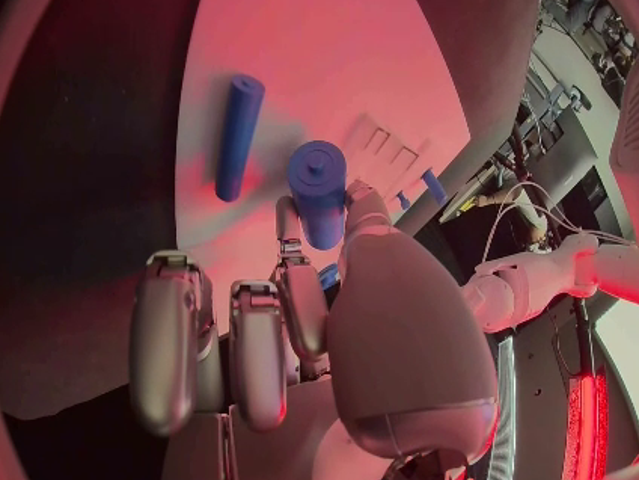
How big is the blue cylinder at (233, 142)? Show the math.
Actual span ~ 4.7 cm
Endpoints: (220, 198), (250, 78)
Span in the image = sqrt((250 - 220)**2 + (198 - 78)**2) = 124 px
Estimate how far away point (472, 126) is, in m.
0.246
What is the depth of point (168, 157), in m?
0.070
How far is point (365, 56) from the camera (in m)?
0.087
